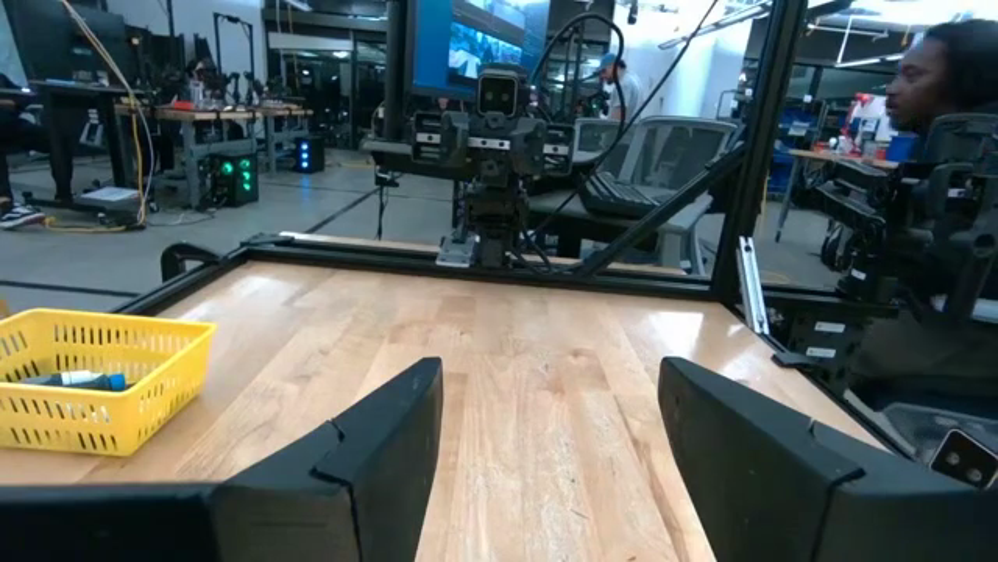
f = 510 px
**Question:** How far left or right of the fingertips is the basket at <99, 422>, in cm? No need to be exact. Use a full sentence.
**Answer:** I need to move sideways to line up with the basket at <99, 422>, and the move is 27 centimetres to the left.

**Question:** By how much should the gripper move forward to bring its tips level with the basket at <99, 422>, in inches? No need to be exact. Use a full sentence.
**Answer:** Depth-wise, along the approach, the basket at <99, 422> lies in front of the fingers by 7 inches.

